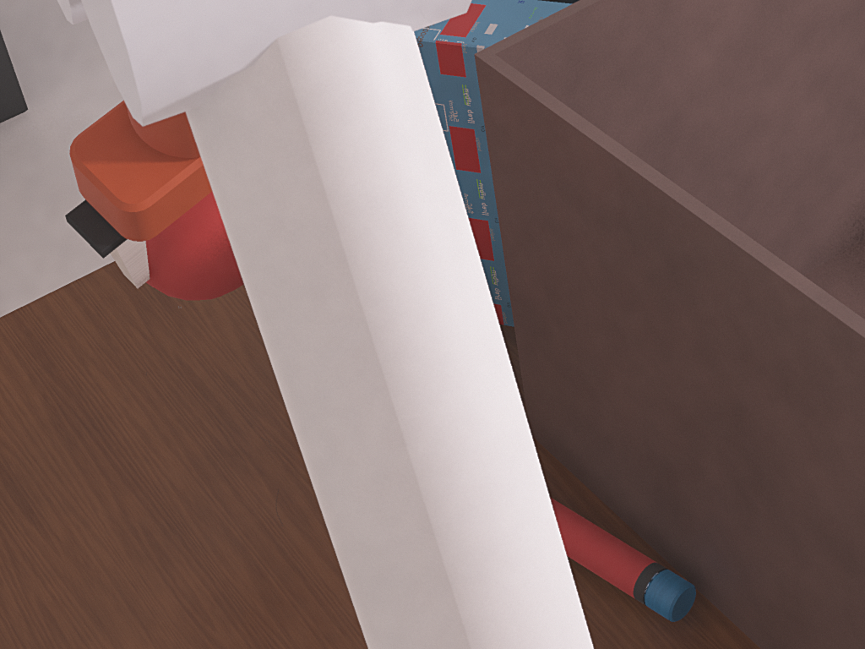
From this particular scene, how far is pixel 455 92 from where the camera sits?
2.791ft

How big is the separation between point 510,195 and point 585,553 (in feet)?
0.530

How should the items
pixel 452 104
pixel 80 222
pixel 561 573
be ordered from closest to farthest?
pixel 561 573, pixel 80 222, pixel 452 104

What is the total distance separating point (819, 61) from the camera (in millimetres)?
857

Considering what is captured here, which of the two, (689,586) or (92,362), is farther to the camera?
(92,362)

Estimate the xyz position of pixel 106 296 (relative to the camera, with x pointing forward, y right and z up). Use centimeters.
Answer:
(100.7, -17.6, 1.5)

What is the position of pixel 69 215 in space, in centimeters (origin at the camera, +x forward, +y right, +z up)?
(70.9, -13.8, 4.1)

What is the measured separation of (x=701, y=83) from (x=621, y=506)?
0.627 feet

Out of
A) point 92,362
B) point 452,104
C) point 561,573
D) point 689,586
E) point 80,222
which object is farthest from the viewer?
point 92,362

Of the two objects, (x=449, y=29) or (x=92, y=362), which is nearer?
(x=449, y=29)

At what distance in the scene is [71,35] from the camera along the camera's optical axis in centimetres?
234.0

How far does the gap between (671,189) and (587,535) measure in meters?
0.207

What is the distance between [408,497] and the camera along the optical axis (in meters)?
0.463

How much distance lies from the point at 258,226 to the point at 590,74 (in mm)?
357

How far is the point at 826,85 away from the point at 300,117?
0.495m

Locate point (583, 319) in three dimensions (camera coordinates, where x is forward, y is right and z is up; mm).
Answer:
(774, 63, 2)

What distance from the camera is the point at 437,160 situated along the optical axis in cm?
45.0

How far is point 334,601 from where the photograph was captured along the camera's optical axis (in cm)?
83.1

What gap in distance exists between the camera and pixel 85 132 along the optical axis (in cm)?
69.2

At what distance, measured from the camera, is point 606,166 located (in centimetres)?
69.1

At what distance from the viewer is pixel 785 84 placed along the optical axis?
852 millimetres

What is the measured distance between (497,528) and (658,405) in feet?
0.956
